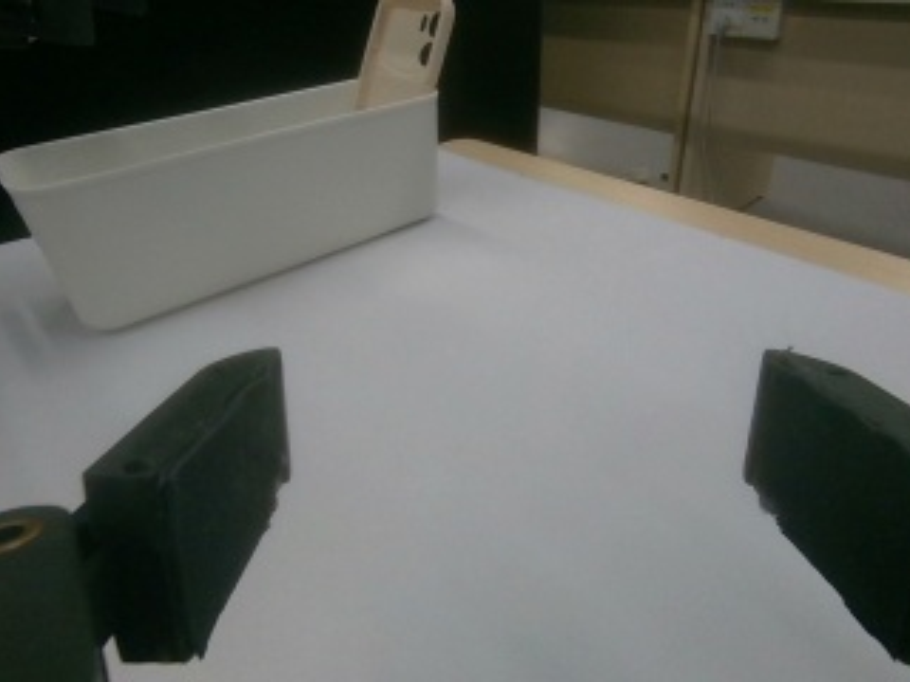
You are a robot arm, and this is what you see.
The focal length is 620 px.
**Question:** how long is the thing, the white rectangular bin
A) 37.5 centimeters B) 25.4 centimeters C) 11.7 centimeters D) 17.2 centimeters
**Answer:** B)

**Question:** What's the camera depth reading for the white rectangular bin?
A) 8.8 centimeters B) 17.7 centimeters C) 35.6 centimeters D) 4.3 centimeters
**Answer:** C)

